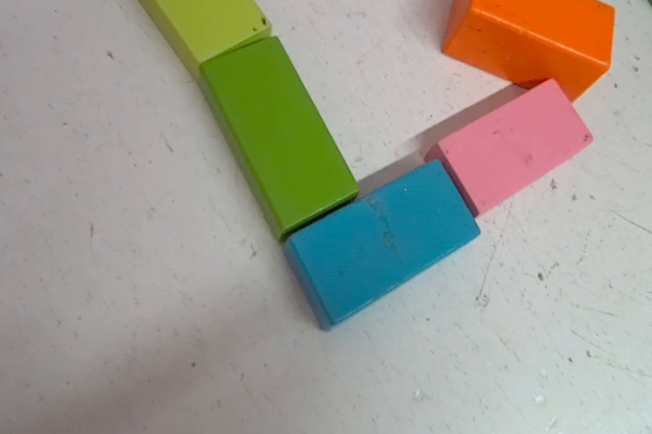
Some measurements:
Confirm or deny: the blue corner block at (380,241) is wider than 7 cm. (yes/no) no
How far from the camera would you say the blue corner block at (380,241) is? 0.187 m
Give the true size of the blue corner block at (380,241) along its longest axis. 0.060 m
